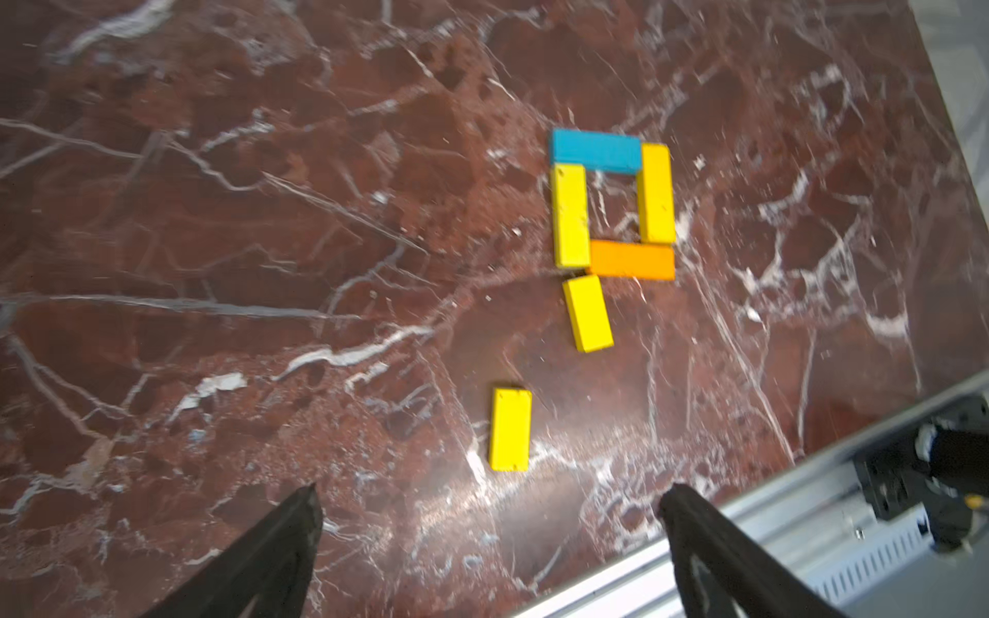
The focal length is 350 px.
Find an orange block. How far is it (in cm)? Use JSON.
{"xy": [616, 258], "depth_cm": 32.3}
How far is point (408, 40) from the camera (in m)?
0.32
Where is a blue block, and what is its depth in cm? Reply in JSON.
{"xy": [599, 151], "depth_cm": 33.1}
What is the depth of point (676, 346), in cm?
34.2
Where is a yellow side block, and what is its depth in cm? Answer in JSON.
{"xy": [657, 224], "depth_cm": 33.5}
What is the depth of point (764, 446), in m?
0.35
